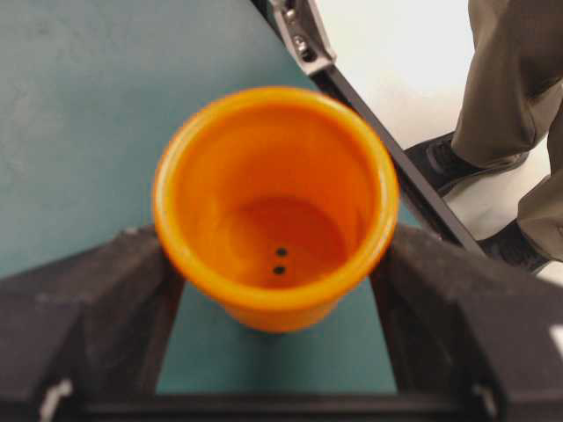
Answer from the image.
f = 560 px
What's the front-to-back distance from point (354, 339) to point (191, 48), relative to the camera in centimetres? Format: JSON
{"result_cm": 4.5}
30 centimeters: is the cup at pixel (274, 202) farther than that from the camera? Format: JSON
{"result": false}
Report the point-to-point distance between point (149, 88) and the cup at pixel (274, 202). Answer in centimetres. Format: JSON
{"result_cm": 9.0}
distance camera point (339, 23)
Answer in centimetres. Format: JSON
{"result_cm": 112.0}
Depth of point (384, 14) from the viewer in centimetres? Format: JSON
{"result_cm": 113.2}
